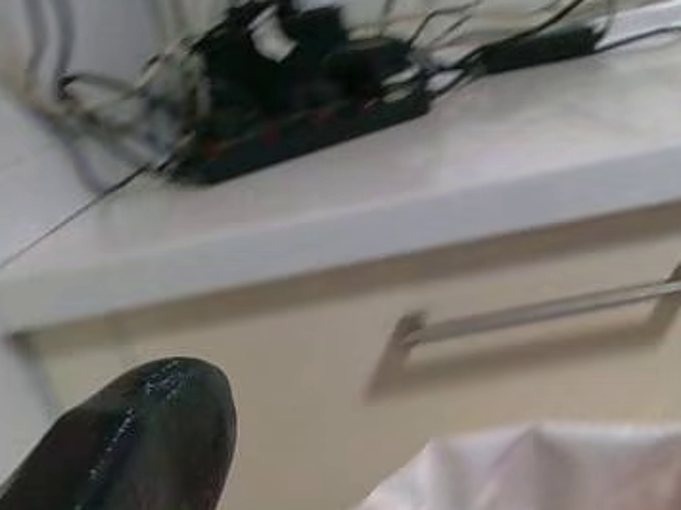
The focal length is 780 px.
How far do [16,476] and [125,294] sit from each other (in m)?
0.439

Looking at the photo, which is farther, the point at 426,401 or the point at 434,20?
the point at 434,20

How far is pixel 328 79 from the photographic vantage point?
757 mm

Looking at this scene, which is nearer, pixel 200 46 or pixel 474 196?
pixel 474 196

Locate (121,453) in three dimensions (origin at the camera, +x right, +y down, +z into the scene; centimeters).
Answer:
(-2.0, 1.8, 7.2)

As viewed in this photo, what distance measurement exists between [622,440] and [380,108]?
1.333 feet

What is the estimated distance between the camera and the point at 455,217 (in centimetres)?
46.3

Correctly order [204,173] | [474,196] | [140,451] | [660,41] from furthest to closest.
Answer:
[660,41] > [204,173] > [474,196] > [140,451]

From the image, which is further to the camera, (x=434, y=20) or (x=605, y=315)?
(x=434, y=20)

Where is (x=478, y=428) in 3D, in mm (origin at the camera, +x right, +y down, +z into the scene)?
(95, 120, 524)

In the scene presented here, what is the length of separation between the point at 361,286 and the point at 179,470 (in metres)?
0.412

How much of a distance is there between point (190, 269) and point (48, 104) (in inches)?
8.98

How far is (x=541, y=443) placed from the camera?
454 mm

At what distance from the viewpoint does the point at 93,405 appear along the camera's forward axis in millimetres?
81

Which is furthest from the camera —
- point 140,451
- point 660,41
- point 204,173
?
point 660,41

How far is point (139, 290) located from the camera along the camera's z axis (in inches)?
19.53

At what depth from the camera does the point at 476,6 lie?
922 mm

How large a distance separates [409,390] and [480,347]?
0.186 ft

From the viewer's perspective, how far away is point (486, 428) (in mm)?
524

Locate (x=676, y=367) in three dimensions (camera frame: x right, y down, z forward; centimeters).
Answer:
(22.3, 7.4, 49.4)

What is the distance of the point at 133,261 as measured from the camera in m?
0.491

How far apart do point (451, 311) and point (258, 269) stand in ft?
0.409

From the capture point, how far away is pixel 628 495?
1.483 ft
